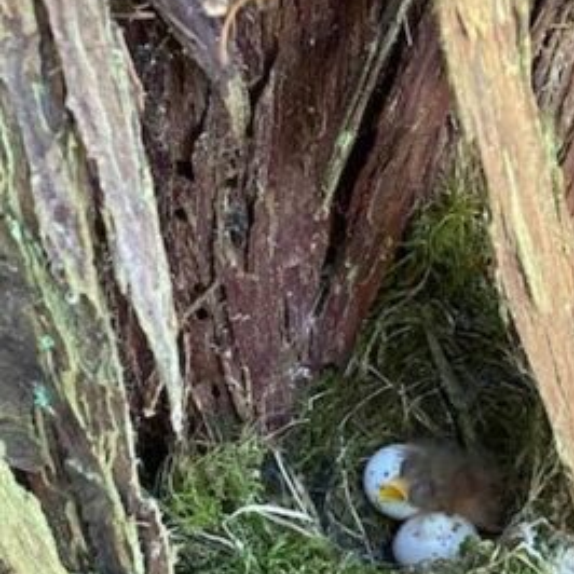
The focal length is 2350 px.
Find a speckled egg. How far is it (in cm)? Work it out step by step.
Location: (432, 538)
Opposite edges: (393, 549), (475, 527)
Size in pixels = sqrt((475 - 393)^2 + (549 - 527)^2) = 85 px
Physical size ≈ 1.9 cm
Depth = focal length * physical size / size in pixels = 2350 * 1.9 / 85 = 52.5 cm
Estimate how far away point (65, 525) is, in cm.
46.3
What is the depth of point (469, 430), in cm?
53.3
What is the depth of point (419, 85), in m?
0.476
